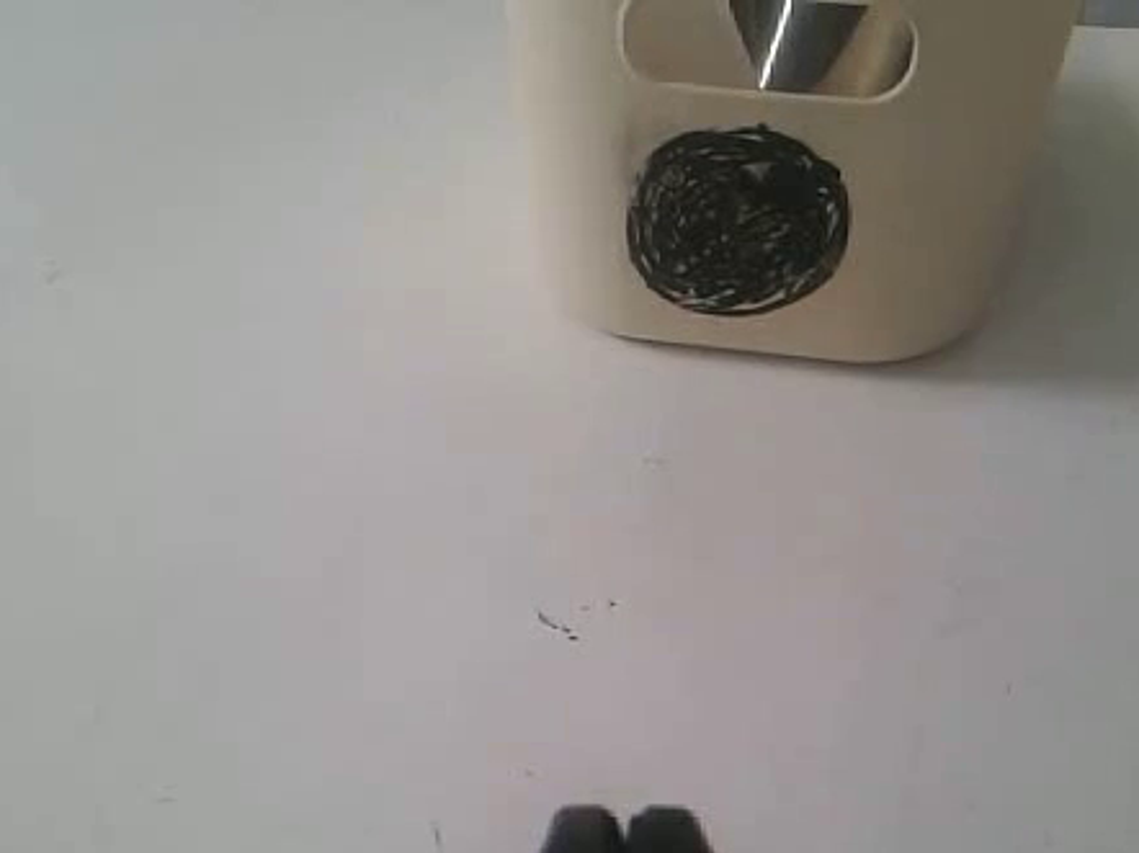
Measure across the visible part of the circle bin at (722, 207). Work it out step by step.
Real size ≈ 14.9 cm
Edge pixels: (534, 181), (1024, 181)
Apparent size = 1024 − 534 = 490 px
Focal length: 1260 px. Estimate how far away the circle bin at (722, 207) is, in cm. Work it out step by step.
Distance = focal length × real size / apparent size = 1260 × 14.9 / 490 = 38.3 cm
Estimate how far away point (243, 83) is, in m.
0.596
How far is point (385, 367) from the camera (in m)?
0.424
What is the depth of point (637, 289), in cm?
41.0
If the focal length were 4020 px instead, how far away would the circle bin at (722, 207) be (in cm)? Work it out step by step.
Distance = focal length × real size / apparent size = 4020 × 14.9 / 490 = 122.2 cm
